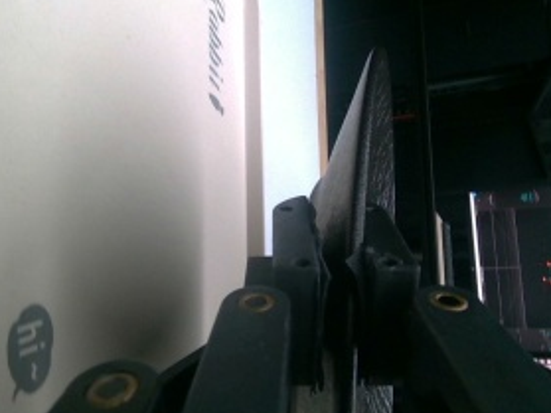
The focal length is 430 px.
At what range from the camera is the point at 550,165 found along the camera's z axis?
169.8cm

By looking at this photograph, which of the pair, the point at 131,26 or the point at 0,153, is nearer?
the point at 0,153

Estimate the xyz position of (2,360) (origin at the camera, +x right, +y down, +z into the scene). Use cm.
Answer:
(-9.7, 5.5, 15.5)

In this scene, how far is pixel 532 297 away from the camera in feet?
4.64

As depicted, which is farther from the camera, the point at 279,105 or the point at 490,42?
the point at 490,42

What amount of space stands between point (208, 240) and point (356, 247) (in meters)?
0.20

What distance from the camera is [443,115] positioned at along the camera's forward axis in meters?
1.81

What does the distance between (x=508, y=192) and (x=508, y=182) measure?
8.0cm

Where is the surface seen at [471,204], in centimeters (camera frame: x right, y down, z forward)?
(70.7, -0.7, 152.4)

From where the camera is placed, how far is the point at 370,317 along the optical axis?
80 mm

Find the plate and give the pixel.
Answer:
(364,166)

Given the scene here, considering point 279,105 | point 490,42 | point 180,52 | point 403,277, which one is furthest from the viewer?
point 490,42

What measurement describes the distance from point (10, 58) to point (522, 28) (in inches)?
60.77

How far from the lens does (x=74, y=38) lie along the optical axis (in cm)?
19.4

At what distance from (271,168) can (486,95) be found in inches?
66.12

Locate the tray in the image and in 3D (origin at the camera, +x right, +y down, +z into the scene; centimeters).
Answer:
(72, 166), at (-8.8, -1.7, 18.9)

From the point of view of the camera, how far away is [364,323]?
0.08m

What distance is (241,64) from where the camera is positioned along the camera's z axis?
342 mm

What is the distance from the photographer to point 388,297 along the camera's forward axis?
78mm
